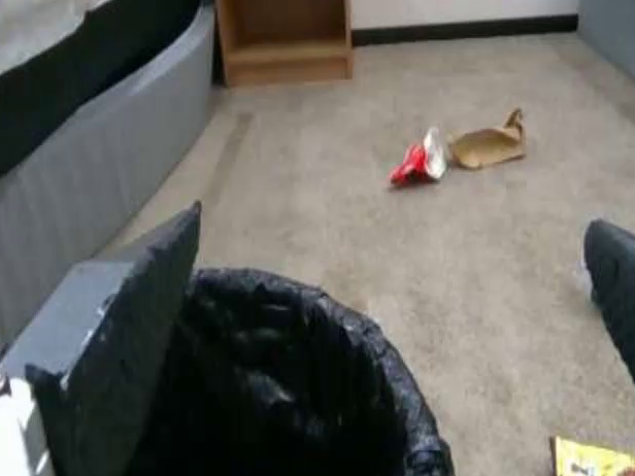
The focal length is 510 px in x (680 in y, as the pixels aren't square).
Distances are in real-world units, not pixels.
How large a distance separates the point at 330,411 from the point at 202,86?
1.087 meters

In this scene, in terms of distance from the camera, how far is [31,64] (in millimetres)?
752

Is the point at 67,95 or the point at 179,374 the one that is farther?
the point at 67,95

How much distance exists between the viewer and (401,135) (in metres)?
1.215

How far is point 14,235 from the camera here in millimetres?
752

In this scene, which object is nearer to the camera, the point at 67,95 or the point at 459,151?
the point at 67,95

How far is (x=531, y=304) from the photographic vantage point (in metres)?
0.721

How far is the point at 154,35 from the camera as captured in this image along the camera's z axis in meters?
1.220

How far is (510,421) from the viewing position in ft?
1.894

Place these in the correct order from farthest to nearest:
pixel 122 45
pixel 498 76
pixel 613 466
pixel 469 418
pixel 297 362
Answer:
1. pixel 498 76
2. pixel 122 45
3. pixel 469 418
4. pixel 613 466
5. pixel 297 362

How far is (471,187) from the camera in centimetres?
99.2

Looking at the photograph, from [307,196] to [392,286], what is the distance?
0.995 feet

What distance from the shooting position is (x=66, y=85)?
0.846 meters

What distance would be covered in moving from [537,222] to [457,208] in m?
0.145

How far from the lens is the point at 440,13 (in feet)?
5.842

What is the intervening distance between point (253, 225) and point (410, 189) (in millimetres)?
318

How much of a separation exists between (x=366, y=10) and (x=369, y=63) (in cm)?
22.3

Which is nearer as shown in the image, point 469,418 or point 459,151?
point 469,418

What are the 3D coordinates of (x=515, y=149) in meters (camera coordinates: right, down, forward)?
(0.433, -0.144, 1.063)

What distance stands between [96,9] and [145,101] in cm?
15.3

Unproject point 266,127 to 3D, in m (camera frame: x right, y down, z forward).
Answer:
(-0.128, -0.216, 1.322)

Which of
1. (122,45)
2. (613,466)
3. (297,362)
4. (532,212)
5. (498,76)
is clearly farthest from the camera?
(498,76)

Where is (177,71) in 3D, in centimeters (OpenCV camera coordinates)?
(-30.8, -27.9, 114.5)
